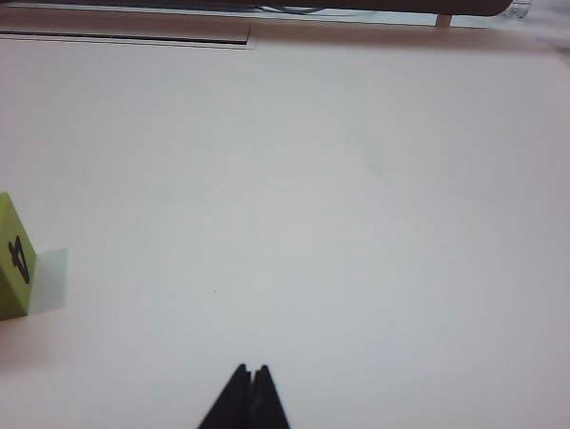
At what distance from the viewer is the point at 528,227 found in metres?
0.31

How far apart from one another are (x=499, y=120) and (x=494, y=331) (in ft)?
0.94

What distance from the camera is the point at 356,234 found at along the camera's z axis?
298 mm

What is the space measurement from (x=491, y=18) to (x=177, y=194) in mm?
707

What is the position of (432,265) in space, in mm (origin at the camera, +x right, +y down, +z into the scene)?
(95, 33, 277)

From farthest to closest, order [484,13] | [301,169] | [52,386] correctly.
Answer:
[484,13], [301,169], [52,386]

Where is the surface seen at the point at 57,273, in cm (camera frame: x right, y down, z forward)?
(-13.6, 3.5, 26.3)

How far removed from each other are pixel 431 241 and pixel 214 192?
6.39 inches

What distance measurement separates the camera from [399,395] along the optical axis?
207 millimetres

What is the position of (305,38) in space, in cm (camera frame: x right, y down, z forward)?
(3.1, -25.6, 63.4)

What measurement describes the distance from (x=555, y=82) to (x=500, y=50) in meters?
0.12

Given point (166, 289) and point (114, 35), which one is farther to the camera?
point (114, 35)

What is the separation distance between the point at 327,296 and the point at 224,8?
24.28 inches

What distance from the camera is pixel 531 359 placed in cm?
22.4

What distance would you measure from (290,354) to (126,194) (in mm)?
182

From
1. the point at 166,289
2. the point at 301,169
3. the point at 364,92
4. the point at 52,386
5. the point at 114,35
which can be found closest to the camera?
the point at 52,386

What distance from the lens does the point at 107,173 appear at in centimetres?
34.6

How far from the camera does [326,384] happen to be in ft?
0.69

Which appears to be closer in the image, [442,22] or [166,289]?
[166,289]

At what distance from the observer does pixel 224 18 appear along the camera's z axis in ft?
2.28

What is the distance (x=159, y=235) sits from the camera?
29.1cm

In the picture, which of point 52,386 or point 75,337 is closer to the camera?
point 52,386

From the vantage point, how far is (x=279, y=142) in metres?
0.39
